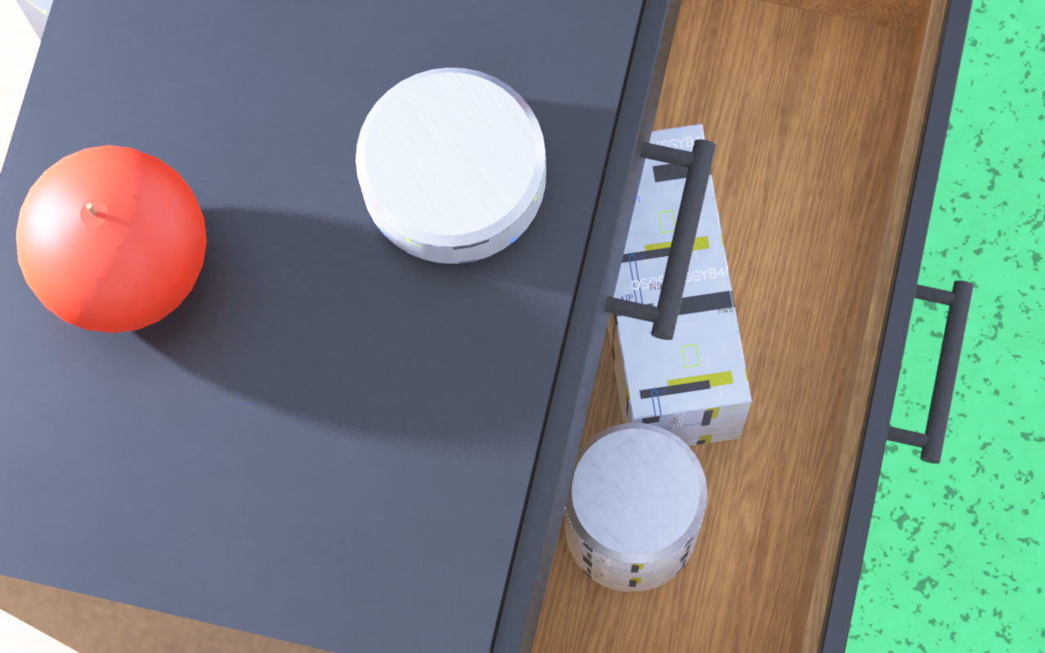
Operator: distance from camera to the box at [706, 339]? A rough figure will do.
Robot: 120cm.
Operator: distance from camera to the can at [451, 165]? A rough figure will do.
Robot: 101cm.
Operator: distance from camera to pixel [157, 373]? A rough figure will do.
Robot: 102cm.
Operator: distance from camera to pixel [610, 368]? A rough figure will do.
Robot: 129cm.
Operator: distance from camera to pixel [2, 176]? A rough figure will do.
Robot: 105cm.
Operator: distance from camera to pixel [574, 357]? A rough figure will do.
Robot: 103cm.
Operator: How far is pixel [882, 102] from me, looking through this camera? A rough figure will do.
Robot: 133cm.
